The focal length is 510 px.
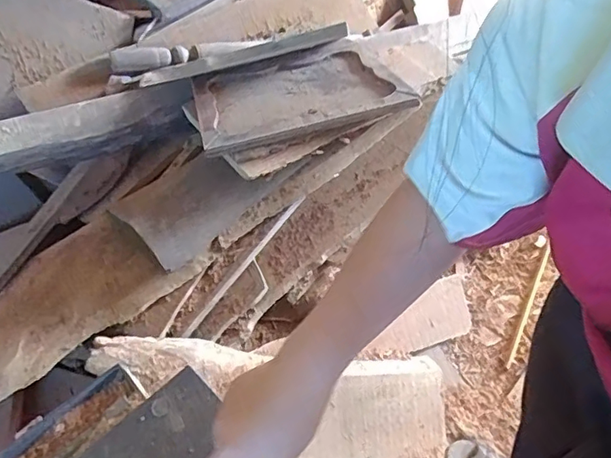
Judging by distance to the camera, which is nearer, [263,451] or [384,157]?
[263,451]

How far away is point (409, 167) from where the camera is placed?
0.411 m

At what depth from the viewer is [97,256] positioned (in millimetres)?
1032

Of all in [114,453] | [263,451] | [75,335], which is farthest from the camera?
[75,335]

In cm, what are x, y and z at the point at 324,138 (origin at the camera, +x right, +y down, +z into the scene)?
(3.8, -17.7, 100.5)

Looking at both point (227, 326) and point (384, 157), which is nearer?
point (227, 326)

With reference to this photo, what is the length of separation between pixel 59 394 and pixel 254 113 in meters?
0.678

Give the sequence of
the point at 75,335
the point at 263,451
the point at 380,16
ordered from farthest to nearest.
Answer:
1. the point at 380,16
2. the point at 75,335
3. the point at 263,451

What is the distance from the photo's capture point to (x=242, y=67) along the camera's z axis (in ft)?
3.632

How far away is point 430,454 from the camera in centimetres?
109.8

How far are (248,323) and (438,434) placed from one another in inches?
19.38

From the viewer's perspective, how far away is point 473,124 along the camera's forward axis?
1.098 feet

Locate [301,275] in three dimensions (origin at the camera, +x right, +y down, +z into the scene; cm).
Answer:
(-0.7, 9.7, 106.8)

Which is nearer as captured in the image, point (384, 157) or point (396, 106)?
point (396, 106)

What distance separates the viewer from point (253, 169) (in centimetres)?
96.8

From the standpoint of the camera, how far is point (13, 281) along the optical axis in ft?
3.292

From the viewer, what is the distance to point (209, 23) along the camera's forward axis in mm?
1286

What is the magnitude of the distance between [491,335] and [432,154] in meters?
1.088

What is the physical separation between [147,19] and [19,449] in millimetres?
1057

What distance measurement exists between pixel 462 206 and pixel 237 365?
0.659 meters

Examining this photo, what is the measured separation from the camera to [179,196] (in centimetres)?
100.5

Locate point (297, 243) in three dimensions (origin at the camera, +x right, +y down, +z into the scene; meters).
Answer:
(-0.016, 0.030, 1.092)

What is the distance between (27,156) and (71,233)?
0.576 ft
